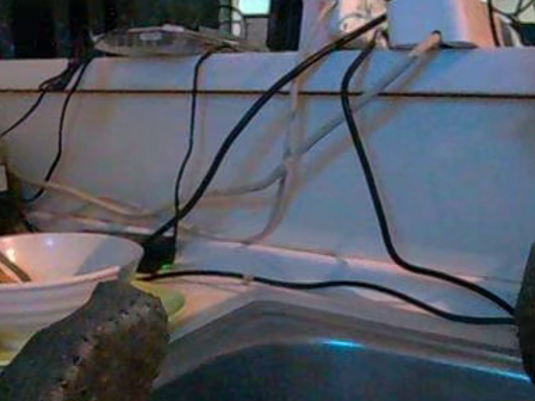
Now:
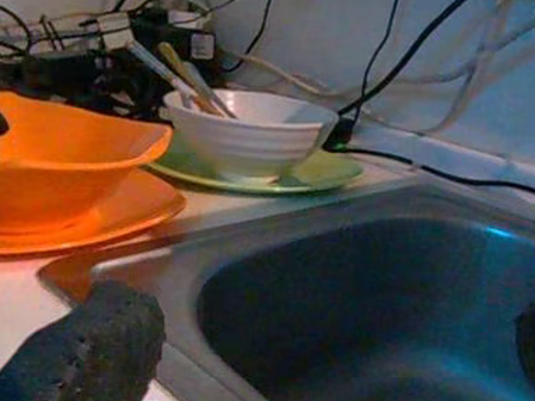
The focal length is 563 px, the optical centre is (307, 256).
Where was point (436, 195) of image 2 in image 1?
[271, 311]
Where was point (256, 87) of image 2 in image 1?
[63, 217]
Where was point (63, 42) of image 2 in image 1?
out of view
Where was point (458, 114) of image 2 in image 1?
[280, 218]
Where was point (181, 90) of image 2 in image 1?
out of view
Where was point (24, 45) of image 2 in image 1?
out of view
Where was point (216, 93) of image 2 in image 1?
out of view
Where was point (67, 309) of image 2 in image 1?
out of view
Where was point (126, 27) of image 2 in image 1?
out of view
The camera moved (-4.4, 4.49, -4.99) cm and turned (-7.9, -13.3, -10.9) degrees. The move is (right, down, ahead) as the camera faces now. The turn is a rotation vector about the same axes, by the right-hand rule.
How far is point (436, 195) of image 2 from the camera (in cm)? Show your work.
Match in image 1: (271, 311)
Lens distortion: small
Without the rotation = (271, 311) rotated by (7.9, 13.3, 10.9) degrees = (399, 238)
Disparity in y = 238 − 195 = 43 px
Pixels from centre = 238 − 256 = -18 px
Depth = (focal length × move down − pixels from centre × move ahead) / disparity = (563 × 4.49 − (-18) × (-4.99)) / 43 = (2527.87 − 89.82) / 43 = 2438.05 / 43 = 56.7 cm
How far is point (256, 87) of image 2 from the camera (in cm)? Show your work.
Match in image 1: (63, 217)
Lens distortion: small
Without the rotation = (63, 217) rotated by (7.9, 13.3, 10.9) degrees = (220, 111)
Disparity in x = 220 − 256 = -36 px
Pixels from centre = 220 − 307 = -87 px
Depth = (focal length × move right − pixels from centre × move ahead) / disparity = (563 × (-4.4) − (-87) × (-4.99)) / (-36) = (-2477.2 − 434.13) / (-36) = -2911.33 / (-36) = 80.9 cm
